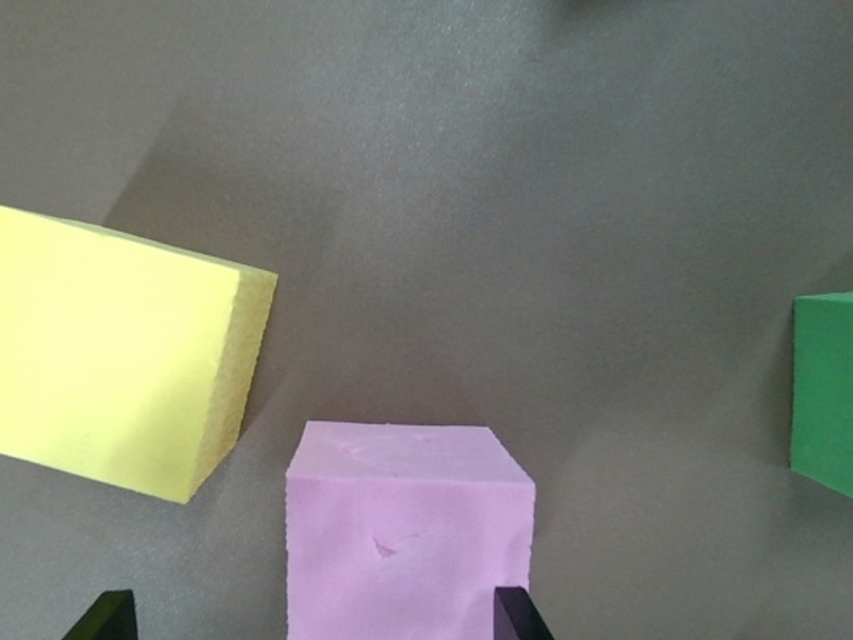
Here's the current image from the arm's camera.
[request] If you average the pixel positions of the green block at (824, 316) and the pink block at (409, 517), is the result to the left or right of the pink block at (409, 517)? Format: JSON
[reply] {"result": "right"}
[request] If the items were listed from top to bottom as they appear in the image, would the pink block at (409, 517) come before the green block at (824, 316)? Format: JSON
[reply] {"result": "no"}
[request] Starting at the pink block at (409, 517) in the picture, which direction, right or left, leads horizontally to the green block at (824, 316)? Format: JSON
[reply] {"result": "right"}
